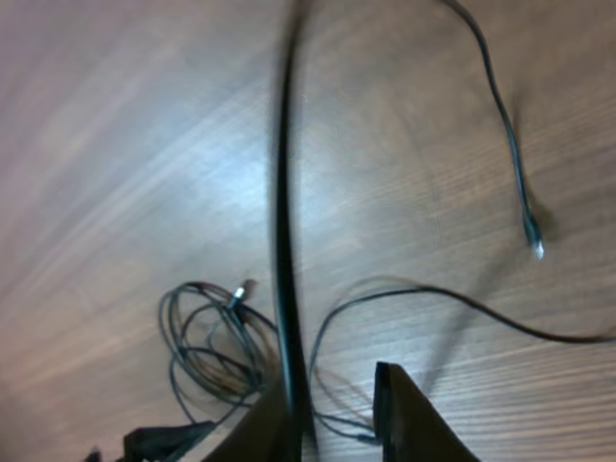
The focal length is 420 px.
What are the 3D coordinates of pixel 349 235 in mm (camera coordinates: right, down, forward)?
(34, 4, 331)

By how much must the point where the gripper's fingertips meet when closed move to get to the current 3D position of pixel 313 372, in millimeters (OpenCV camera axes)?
(-2, 103, 310)

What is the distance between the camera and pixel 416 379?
351mm

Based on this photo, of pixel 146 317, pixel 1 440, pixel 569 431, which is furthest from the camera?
pixel 1 440

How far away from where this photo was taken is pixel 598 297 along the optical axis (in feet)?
0.850

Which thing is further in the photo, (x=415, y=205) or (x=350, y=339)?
(x=350, y=339)

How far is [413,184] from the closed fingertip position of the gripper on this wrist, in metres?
0.220

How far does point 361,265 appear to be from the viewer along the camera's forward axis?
0.337m

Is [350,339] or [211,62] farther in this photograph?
[350,339]

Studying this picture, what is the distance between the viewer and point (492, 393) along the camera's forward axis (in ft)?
1.056

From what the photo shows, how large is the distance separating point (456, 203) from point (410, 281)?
74 millimetres

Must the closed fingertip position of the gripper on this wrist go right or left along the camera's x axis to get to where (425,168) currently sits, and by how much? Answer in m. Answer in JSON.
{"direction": "right", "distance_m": 0.074}

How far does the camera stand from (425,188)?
0.289 m

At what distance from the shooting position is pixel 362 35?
0.273 meters

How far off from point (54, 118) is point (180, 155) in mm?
162

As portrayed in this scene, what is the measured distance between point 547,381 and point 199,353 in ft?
1.145

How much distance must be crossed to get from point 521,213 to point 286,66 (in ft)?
0.642

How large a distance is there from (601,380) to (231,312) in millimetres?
322

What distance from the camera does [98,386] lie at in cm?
60.9

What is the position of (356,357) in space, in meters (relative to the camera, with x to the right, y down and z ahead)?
(0.044, 0.114, 0.373)

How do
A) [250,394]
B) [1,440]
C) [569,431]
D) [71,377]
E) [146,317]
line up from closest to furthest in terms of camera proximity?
1. [569,431]
2. [250,394]
3. [146,317]
4. [71,377]
5. [1,440]

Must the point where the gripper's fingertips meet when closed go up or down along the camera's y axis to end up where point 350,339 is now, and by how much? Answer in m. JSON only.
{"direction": "down", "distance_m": 0.062}

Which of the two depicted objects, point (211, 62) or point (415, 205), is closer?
point (415, 205)

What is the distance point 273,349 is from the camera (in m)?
0.418

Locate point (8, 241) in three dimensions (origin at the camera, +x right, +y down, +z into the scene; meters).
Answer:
(-0.389, 0.014, 0.576)

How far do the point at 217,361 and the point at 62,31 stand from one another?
0.354 m

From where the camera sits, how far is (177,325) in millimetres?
475
